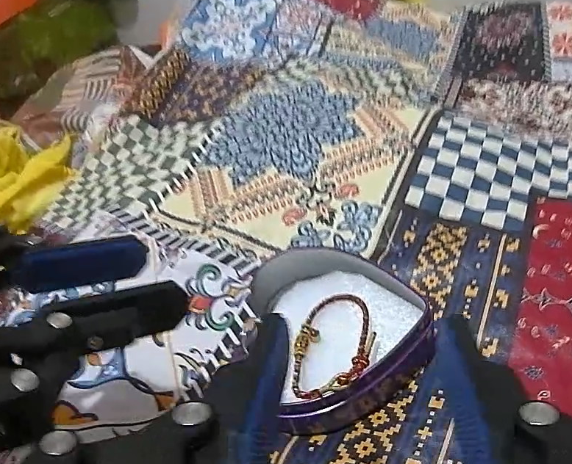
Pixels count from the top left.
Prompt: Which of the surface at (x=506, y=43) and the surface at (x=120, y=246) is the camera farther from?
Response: The surface at (x=506, y=43)

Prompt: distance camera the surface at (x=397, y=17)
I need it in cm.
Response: 66.9 cm

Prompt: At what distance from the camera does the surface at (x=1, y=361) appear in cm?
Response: 11.3 cm

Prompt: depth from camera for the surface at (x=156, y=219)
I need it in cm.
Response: 34.0 cm

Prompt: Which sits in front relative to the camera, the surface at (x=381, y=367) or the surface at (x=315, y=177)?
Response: The surface at (x=381, y=367)

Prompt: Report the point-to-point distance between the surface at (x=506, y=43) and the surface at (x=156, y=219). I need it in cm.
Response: 53.9 cm

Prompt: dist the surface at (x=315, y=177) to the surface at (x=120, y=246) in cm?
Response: 18.4 cm

